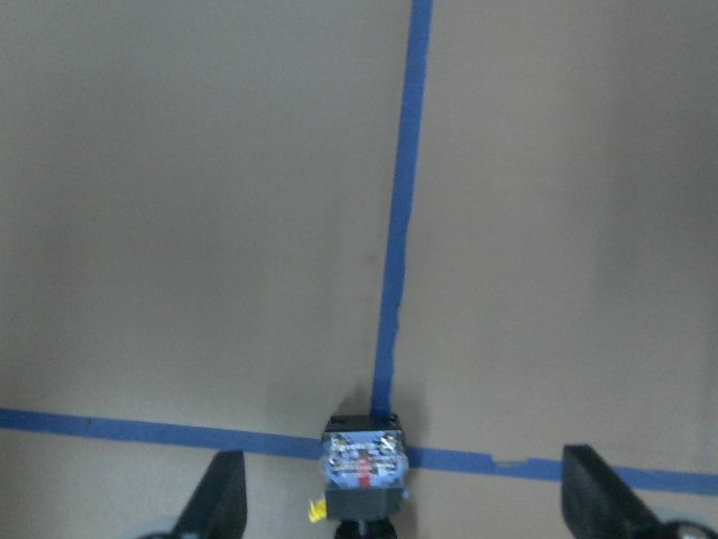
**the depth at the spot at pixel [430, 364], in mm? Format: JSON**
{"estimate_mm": 241}

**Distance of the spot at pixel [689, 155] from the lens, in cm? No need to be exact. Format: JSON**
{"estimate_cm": 24}

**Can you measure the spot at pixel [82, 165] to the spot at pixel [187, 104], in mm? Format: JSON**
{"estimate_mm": 58}

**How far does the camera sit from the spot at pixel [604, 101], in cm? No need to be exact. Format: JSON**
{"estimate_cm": 24}

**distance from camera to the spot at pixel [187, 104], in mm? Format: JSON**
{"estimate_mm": 244}

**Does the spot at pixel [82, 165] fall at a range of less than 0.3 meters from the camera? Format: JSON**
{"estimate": true}

